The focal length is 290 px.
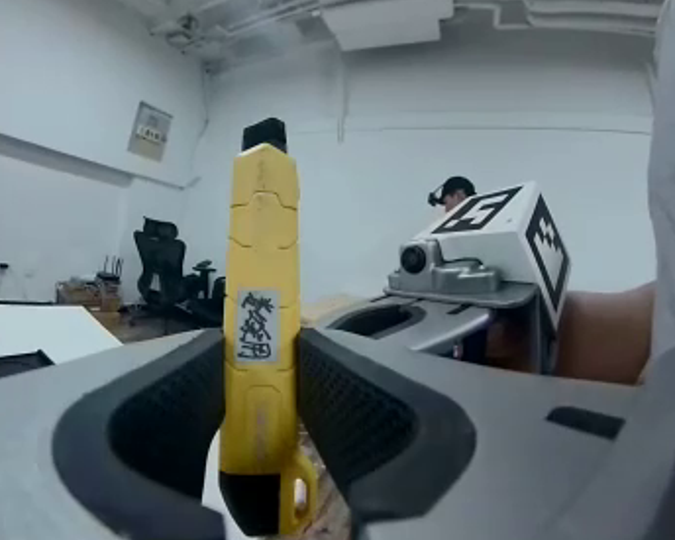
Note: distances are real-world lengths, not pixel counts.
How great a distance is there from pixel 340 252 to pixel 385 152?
910mm

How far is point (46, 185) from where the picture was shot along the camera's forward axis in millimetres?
1634

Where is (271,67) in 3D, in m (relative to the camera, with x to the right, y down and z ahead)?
(-0.625, -2.157, 2.627)

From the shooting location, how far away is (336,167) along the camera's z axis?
2485 mm

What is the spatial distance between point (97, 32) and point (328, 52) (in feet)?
7.484

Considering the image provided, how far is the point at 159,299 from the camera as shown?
236.0 centimetres

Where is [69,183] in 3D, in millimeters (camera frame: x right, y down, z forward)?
(-2311, -633, 1825)

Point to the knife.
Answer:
(259, 317)

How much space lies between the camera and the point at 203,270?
2527 mm

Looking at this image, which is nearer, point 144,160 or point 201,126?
point 144,160

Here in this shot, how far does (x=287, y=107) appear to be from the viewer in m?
2.606

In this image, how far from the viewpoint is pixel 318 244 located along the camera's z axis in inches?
100.82

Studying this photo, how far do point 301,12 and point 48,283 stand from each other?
11.155ft

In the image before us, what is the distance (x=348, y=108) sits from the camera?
2.419 meters

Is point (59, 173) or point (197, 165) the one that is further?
point (197, 165)

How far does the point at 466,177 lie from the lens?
85.80 inches

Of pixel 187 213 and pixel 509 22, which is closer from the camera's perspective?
pixel 509 22

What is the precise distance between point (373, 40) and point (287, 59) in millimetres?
1069
